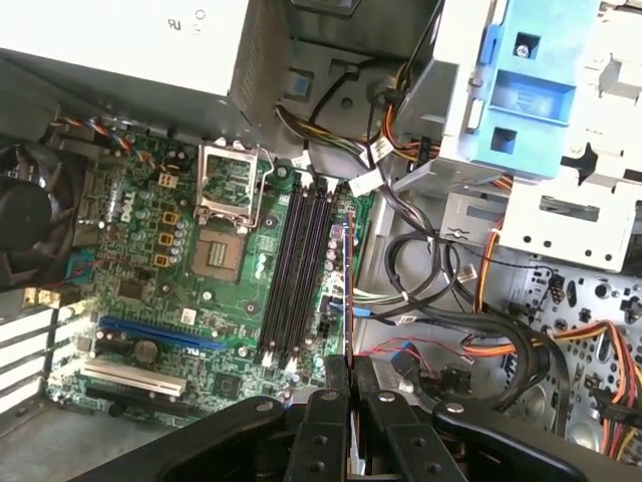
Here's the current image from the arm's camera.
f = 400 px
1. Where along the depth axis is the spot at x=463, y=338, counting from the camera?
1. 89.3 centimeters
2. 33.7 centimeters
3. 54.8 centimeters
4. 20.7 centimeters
2
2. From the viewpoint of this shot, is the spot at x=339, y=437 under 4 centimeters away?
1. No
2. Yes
1
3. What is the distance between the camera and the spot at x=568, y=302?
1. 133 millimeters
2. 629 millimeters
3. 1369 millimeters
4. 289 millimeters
4
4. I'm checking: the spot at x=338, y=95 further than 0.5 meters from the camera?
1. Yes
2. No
2
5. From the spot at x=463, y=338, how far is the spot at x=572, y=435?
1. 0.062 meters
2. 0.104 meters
2
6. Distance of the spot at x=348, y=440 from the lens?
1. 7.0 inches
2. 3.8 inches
2
